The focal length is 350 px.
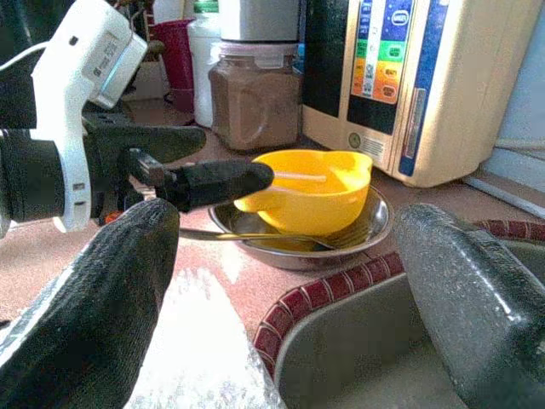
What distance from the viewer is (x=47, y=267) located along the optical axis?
0.269 meters

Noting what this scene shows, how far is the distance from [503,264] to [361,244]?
7.36 inches

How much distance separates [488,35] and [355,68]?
130mm

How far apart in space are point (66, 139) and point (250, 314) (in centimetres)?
15.2

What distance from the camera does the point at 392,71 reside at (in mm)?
345

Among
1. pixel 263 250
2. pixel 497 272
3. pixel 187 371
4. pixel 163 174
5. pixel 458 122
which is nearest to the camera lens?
pixel 497 272

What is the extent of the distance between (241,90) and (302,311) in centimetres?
30.6

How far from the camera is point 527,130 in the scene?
398 millimetres

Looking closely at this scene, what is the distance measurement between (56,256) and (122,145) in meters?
0.158

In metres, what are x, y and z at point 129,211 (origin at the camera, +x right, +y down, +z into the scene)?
(-0.035, 0.003, 0.085)

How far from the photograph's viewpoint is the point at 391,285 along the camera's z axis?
0.285 meters

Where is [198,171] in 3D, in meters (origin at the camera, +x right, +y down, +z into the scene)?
(-0.043, -0.017, 0.206)

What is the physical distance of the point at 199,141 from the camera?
231mm

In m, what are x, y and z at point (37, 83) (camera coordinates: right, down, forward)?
(-0.117, -0.058, 0.171)

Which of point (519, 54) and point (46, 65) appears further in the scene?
point (519, 54)

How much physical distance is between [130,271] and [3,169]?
12.4 cm

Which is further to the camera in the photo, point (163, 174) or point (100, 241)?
point (163, 174)

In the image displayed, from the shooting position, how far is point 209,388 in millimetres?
146

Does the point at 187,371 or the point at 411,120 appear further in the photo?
the point at 411,120

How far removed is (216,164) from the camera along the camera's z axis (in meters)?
0.218

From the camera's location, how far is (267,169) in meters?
0.247

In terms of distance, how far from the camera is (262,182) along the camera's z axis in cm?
24.2

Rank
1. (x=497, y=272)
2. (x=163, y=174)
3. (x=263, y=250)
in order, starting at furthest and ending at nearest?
(x=263, y=250), (x=163, y=174), (x=497, y=272)
